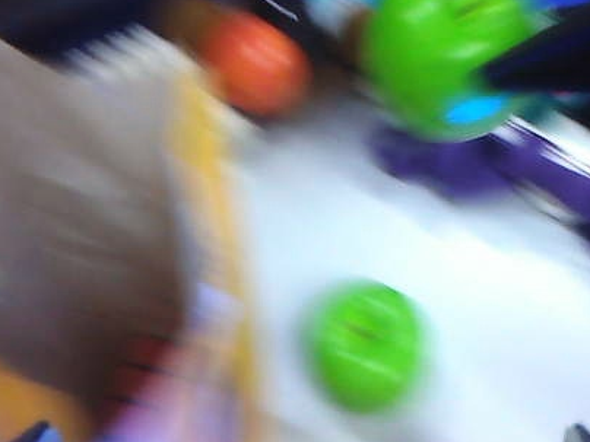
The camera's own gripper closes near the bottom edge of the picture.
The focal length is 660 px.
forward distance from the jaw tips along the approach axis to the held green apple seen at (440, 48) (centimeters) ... 20.0
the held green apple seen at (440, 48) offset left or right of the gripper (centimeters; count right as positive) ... 3.5
